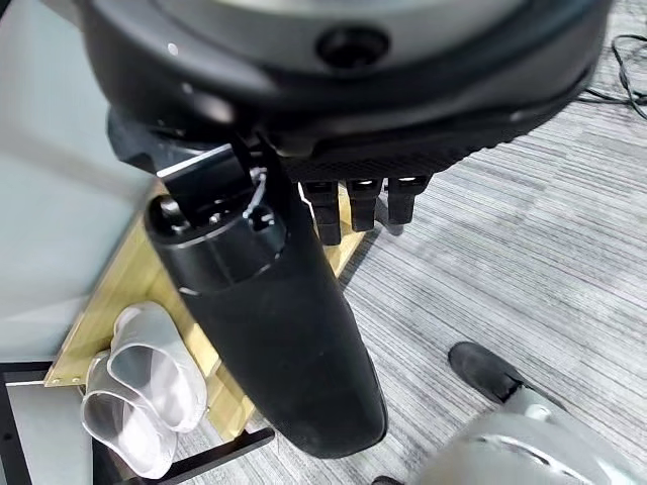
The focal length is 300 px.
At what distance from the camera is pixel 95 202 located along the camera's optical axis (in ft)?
1.495

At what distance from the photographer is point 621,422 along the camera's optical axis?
0.452 metres

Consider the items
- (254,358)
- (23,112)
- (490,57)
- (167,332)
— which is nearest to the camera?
(490,57)

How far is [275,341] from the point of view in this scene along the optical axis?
6.9cm

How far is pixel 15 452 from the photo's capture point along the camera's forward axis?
38.1 cm

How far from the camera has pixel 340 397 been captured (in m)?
0.082

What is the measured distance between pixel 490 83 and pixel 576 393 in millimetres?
631

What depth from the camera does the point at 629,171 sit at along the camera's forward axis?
1.682 feet

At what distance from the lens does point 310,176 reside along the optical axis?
0.073 metres

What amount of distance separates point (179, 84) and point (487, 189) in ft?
2.197

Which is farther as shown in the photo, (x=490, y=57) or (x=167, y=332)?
(x=167, y=332)

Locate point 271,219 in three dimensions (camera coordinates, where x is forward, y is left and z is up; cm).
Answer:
(6.1, 1.0, 0.6)

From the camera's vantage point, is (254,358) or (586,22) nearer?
(586,22)

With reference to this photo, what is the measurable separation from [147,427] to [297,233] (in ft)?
1.675

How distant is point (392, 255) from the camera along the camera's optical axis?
0.666m

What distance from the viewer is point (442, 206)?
64.0cm

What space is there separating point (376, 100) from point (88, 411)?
1.983ft

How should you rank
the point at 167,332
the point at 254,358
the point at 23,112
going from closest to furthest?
the point at 254,358, the point at 23,112, the point at 167,332

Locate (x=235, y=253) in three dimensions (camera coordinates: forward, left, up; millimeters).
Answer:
(58, 17, 0)

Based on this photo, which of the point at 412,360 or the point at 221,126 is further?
the point at 412,360

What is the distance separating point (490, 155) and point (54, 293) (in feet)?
2.677

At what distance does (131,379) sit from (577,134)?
0.856 metres

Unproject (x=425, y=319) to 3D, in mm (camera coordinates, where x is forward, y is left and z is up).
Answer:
(604, -203, -134)
